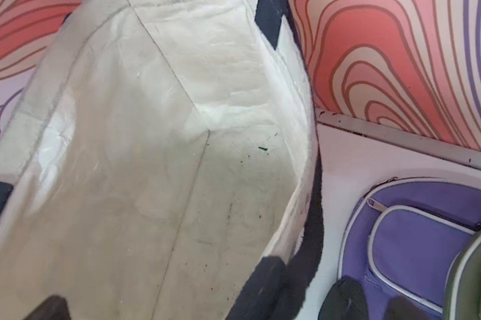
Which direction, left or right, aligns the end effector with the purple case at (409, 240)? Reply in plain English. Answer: From the hand's current position, the purple case at (409, 240) is to the right.
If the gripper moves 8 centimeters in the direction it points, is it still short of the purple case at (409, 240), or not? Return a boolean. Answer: True
